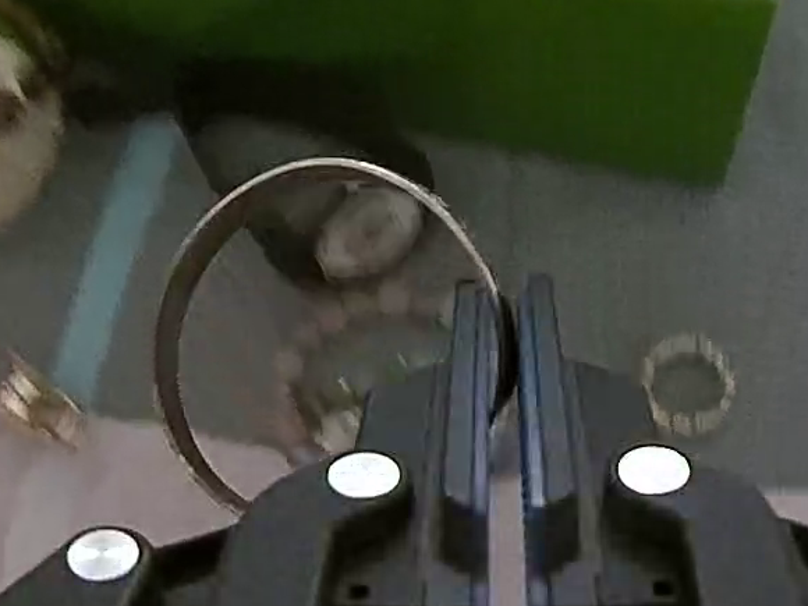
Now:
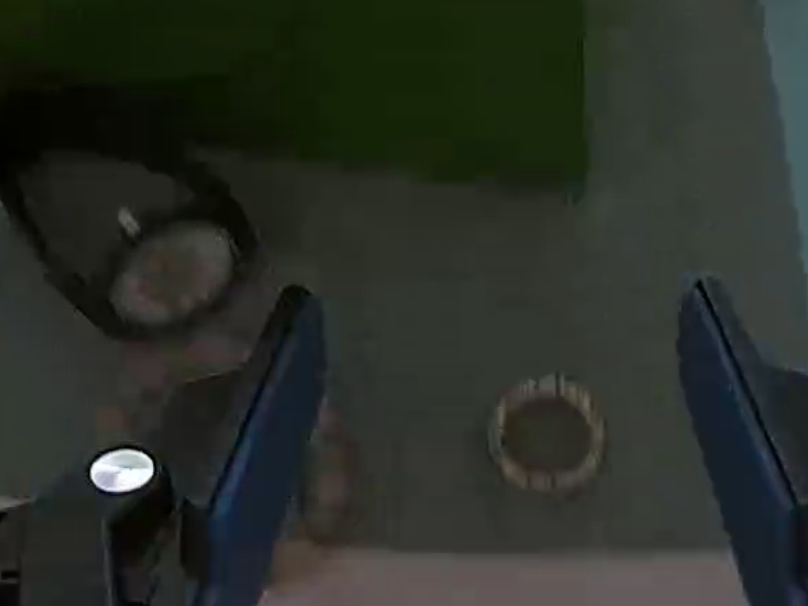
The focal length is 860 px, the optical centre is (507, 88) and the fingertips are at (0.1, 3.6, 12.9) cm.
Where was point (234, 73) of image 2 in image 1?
[417, 57]
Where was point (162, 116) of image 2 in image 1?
[357, 93]
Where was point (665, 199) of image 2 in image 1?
[782, 204]
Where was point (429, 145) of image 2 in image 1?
[594, 139]
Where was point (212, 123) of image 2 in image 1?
[391, 102]
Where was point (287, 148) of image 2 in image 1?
[469, 133]
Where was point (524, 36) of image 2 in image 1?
[706, 50]
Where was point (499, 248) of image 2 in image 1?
[648, 231]
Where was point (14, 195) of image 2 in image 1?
[200, 152]
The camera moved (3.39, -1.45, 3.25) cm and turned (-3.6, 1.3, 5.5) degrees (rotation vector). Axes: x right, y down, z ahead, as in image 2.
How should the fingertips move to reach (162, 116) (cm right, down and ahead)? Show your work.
Match in image 1: (357, 93)
Lens distortion: too large to triangulate
Estimated depth ≈ 18.3 cm
Right of the camera ≈ -7.8 cm
Down from the camera ≈ 0.6 cm
From the fingertips = (right, down, depth) - fingertips = (-7.8, 0.6, 18.3) - (0.1, 3.6, 12.9) = (-7.9, -3.0, 5.4) cm
Between the fingers? no
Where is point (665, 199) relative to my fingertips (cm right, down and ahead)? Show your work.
Match in image 1: (782, 204)
Lens distortion: too large to triangulate
Estimated depth ≈ 18.0 cm
Right of the camera = (x - centre x) × depth / focal length = (665 - 507) × 18.0 / 860 = 3.3 cm
Down from the camera = (y - centre y) × depth / focal length = (199 - 88) × 18.0 / 860 = 2.3 cm
From the fingertips = (right, down, depth) - fingertips = (3.3, 2.3, 18.0) - (0.1, 3.6, 12.9) = (3.2, -1.3, 5.1) cm
Between the fingers? no
